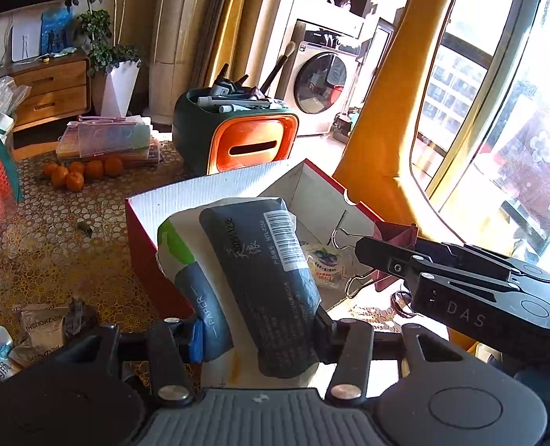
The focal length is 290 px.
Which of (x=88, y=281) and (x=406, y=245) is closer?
(x=406, y=245)

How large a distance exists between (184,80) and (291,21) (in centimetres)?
71.4

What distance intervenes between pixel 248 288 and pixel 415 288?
8.4cm

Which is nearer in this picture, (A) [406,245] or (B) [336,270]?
(A) [406,245]

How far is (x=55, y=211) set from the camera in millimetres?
380

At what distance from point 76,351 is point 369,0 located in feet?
7.960

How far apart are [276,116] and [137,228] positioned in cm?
31.2

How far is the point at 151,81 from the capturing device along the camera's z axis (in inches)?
60.06

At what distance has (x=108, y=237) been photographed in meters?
0.375

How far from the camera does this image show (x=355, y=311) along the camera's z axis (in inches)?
15.51

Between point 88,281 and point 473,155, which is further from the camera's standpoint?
point 473,155

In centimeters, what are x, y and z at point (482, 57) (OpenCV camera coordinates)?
(174.6, -139.6, 169.6)

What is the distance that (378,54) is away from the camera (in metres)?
2.161

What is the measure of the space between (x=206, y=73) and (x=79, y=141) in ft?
3.970

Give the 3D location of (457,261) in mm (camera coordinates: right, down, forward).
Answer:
(132, 26, 182)

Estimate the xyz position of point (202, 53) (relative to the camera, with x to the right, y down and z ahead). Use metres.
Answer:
(-0.386, -0.951, 1.407)

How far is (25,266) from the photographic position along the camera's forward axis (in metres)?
0.293

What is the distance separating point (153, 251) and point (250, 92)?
1.235ft

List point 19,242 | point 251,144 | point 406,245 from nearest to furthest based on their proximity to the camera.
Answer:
point 406,245
point 19,242
point 251,144

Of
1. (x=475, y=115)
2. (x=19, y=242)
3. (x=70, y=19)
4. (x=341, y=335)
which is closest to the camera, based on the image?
(x=341, y=335)

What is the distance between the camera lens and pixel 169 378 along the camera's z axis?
0.062 m

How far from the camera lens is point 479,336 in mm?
102

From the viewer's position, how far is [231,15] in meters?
1.262
